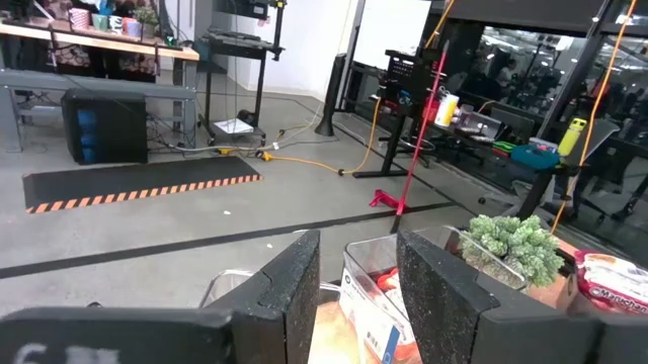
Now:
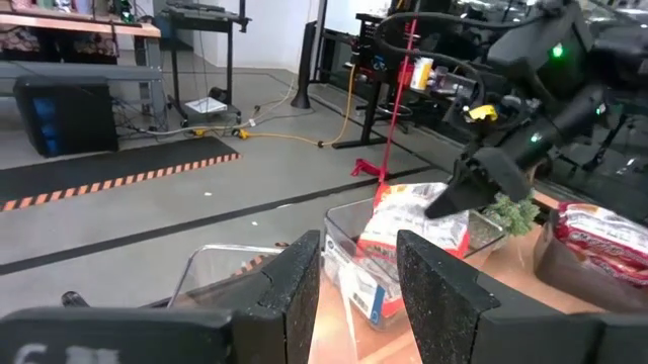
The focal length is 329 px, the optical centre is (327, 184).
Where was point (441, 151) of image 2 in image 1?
[462, 188]
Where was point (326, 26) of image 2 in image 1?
[355, 59]
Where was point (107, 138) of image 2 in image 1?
[138, 150]
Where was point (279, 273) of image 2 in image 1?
on the gripper
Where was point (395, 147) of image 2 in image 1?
[415, 180]
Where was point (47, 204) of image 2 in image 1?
[75, 210]
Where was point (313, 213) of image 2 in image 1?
[331, 245]
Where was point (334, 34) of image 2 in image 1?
[362, 67]
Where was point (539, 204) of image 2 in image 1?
[563, 255]
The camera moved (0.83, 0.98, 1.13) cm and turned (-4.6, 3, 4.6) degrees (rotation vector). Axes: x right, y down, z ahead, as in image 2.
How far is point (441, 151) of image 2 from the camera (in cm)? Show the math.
Match in image 1: (462, 188)
Lens distortion: small
Without the rotation = (462, 188) rotated by (4.6, -3, -4.6) degrees = (442, 152)
Parallax in x = 442 - 441 = 1 px, too small to triangulate
Depth ~ 348.6 cm
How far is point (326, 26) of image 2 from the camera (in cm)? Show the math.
Match in image 1: (355, 59)
Lens distortion: small
Without the rotation = (355, 59) rotated by (4.6, -3, -4.6) degrees = (327, 27)
Parallax in x = 327 - 326 = 1 px, too small to triangulate
Depth ~ 423.0 cm
